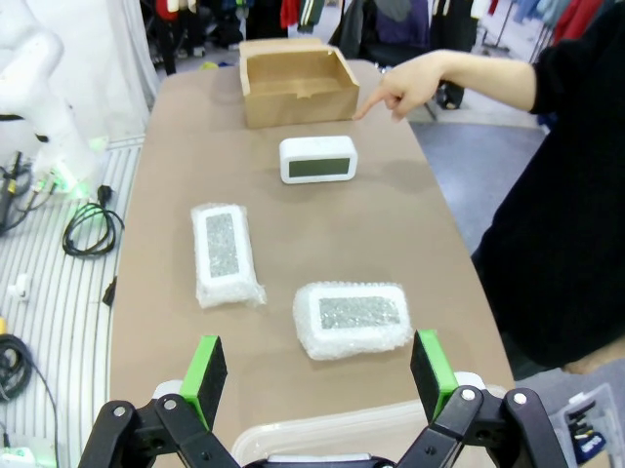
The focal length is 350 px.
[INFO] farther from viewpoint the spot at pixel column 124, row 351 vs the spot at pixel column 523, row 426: The spot at pixel column 124, row 351.
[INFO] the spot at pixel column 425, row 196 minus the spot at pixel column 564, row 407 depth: -54 centimeters.
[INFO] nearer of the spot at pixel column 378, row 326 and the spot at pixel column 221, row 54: The spot at pixel column 378, row 326.
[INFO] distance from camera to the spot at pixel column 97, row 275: 67 centimeters.
